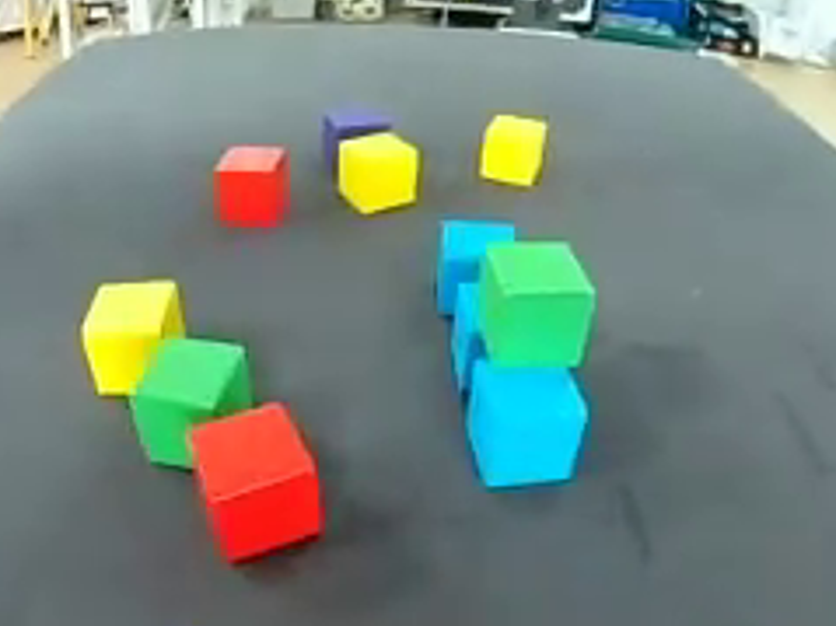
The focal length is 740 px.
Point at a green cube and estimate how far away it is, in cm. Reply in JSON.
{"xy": [536, 299], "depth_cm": 21.9}
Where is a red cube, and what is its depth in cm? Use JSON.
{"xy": [250, 456], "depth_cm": 19.7}
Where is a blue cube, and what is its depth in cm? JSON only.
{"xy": [522, 421], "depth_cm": 22.3}
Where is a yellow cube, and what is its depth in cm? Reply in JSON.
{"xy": [134, 316], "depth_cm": 23.7}
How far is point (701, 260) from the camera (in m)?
0.371
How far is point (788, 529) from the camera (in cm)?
23.6
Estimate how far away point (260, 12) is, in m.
3.511
